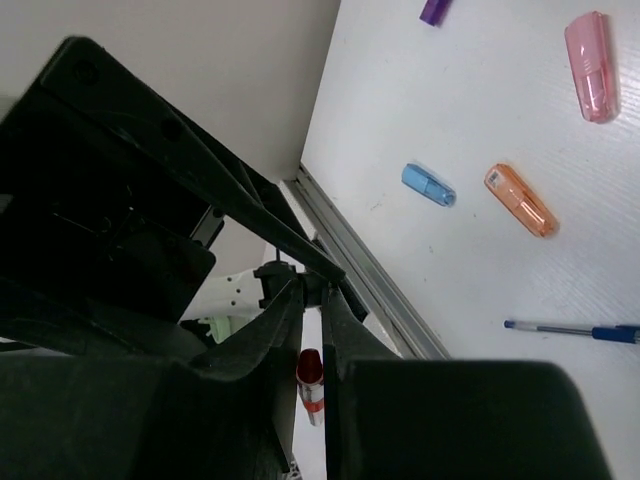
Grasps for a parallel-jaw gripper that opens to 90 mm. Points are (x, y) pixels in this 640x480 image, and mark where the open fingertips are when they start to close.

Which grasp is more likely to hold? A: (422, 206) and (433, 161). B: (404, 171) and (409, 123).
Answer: A

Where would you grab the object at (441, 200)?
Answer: [[423, 202], [435, 167]]

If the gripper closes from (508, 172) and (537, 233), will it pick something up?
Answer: No

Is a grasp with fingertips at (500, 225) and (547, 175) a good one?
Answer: Yes

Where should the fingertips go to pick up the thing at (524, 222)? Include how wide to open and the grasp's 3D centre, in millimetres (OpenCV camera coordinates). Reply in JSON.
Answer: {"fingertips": [[501, 208], [528, 176]], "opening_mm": 41, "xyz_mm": [179, -42, 377]}

